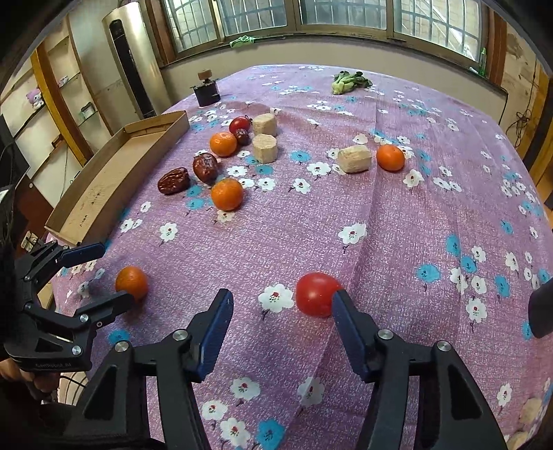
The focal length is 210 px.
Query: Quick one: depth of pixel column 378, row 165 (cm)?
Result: 22.0
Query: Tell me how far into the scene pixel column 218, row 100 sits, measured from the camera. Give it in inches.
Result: 16.8
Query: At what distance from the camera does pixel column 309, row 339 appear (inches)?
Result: 5.2
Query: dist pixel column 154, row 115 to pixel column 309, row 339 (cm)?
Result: 216.7
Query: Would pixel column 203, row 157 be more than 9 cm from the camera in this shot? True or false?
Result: True.
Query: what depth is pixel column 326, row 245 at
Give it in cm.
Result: 17.3
